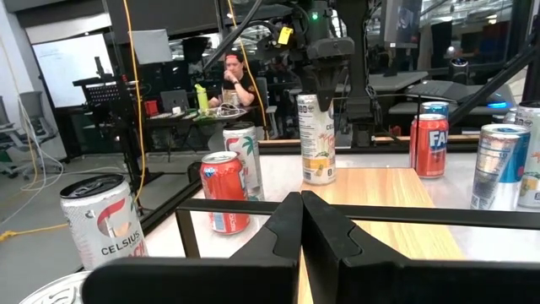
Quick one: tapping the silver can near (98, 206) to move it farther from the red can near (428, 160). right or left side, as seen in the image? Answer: right
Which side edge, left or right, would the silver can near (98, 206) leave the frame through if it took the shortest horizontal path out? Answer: left
